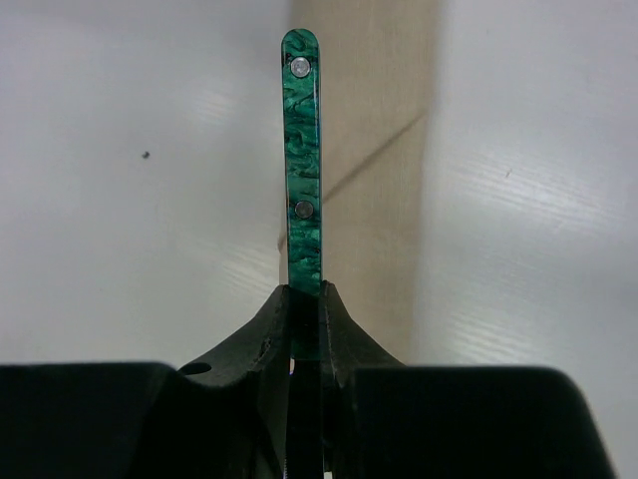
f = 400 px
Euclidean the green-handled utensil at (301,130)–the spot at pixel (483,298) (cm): 17.6
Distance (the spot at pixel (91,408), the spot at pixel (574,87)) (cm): 27.3
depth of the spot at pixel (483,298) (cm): 24.9
